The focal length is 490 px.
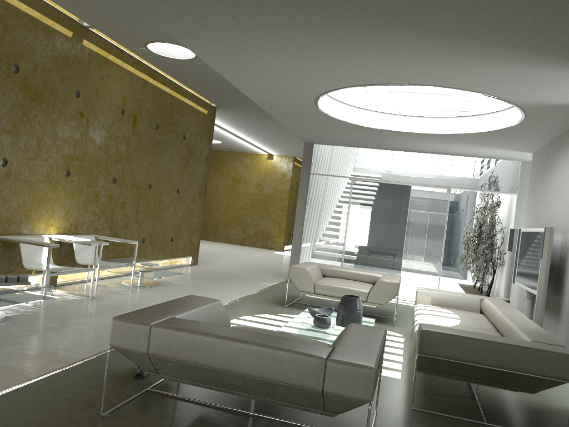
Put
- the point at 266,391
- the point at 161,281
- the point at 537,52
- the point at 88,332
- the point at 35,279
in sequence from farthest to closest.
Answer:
the point at 161,281 → the point at 35,279 → the point at 88,332 → the point at 537,52 → the point at 266,391

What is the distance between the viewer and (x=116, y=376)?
3432mm

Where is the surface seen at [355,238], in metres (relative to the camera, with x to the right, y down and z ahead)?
(1.34, 0.46, 9.23)

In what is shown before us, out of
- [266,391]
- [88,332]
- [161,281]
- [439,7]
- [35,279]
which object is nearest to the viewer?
[266,391]

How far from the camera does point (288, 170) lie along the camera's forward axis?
17.0 meters

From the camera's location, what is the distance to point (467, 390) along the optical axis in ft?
13.4

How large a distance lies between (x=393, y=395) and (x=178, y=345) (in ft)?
6.23

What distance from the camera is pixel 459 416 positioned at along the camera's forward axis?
347 cm

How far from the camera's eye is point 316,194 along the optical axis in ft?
31.1

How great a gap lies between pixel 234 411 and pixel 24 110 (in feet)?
13.7

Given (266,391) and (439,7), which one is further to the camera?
(439,7)

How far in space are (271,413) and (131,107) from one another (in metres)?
5.59

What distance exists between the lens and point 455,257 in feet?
47.9

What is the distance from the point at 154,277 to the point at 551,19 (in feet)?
17.7

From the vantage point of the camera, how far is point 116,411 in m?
2.87

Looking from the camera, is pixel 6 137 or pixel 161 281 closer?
pixel 6 137

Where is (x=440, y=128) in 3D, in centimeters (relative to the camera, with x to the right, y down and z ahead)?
(225, -122, 710)

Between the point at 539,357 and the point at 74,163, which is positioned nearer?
the point at 539,357

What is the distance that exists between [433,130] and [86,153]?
15.9 feet

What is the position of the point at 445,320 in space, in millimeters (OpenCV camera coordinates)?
(1577, 1048, 4830)

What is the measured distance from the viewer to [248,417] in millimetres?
3010

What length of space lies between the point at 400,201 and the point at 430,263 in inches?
49.1

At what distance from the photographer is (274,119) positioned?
10797 millimetres
